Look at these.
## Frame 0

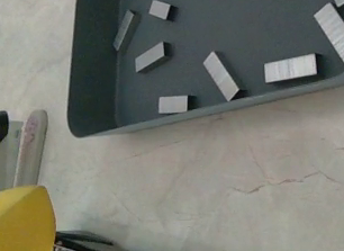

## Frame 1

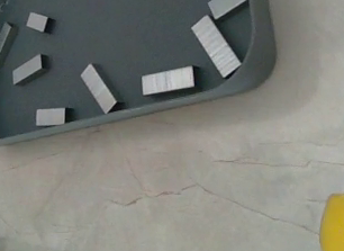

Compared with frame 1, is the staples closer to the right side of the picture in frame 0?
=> yes
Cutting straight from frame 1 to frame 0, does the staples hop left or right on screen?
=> right
